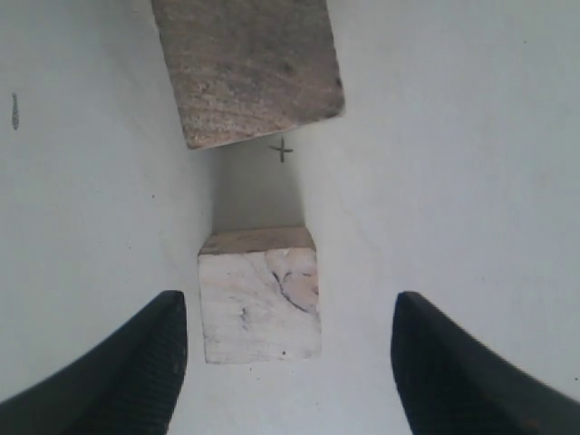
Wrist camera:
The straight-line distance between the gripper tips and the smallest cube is 2.8 centimetres.
